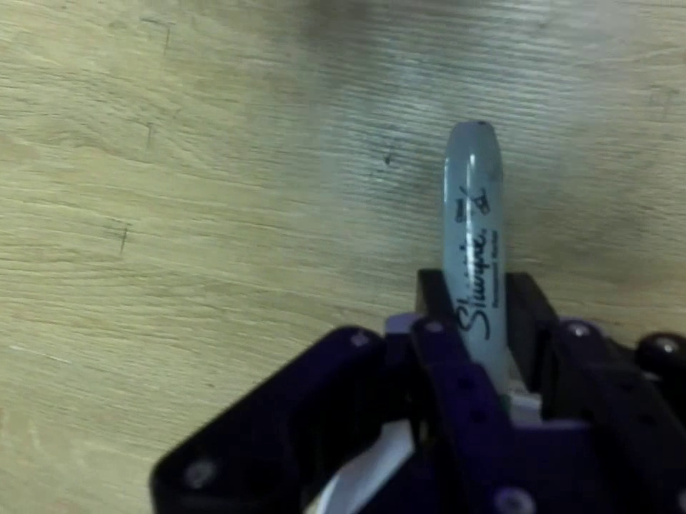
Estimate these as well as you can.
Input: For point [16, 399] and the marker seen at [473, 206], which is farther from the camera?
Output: Point [16, 399].
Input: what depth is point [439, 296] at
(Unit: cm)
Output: 14.6 centimetres.
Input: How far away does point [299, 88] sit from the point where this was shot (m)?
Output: 0.293 metres.
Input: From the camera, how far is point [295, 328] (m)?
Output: 0.293 metres.
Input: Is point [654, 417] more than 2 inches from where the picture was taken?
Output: Yes.
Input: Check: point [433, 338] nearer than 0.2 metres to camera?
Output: Yes.
